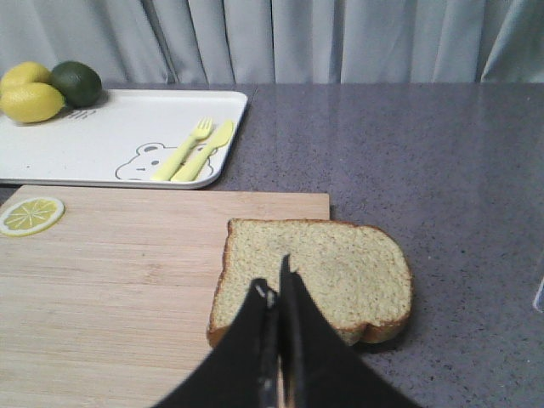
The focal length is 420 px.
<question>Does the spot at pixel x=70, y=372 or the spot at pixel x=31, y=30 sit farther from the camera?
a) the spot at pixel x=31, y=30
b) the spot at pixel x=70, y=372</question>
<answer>a</answer>
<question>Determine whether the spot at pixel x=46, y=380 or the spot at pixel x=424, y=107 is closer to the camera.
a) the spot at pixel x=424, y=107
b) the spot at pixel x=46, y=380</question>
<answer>b</answer>
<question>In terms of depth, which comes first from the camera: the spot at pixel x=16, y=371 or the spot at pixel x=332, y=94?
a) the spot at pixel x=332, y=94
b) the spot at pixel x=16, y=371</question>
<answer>b</answer>
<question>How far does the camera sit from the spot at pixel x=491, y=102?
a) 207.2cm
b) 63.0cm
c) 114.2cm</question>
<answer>b</answer>
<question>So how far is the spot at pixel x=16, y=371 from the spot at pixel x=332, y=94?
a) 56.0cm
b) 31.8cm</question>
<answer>a</answer>
